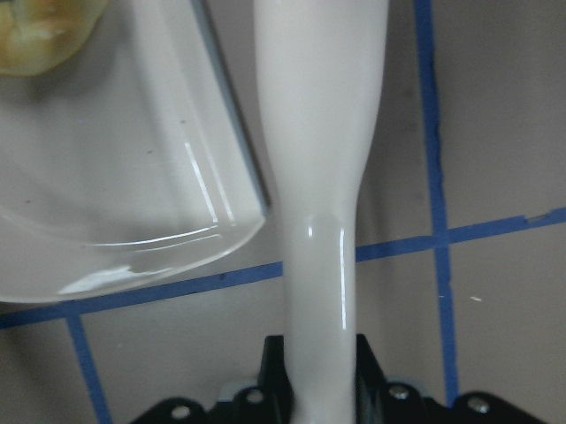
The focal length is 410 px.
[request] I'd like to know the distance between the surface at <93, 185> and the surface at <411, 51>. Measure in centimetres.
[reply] ~19.6 centimetres.
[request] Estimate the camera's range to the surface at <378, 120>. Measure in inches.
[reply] ~9.4 inches.
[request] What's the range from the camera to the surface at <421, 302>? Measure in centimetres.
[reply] ~26.8 centimetres.
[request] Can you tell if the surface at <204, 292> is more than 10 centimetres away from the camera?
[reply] Yes.
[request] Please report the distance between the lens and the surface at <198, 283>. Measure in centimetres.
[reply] ~25.9 centimetres.
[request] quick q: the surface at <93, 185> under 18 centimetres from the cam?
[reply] No.
